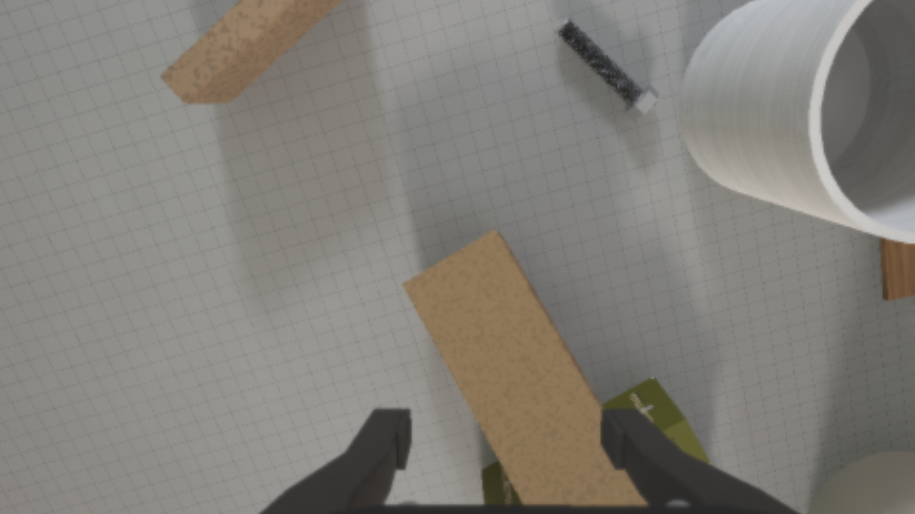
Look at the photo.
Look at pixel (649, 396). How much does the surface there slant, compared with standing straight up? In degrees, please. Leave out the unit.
0
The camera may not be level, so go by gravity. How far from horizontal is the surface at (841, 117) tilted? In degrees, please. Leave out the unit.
0
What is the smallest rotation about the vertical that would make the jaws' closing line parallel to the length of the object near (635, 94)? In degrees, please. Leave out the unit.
41
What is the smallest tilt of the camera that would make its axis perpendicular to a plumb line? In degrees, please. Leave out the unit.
75
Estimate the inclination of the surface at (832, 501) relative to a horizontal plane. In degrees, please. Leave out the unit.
90
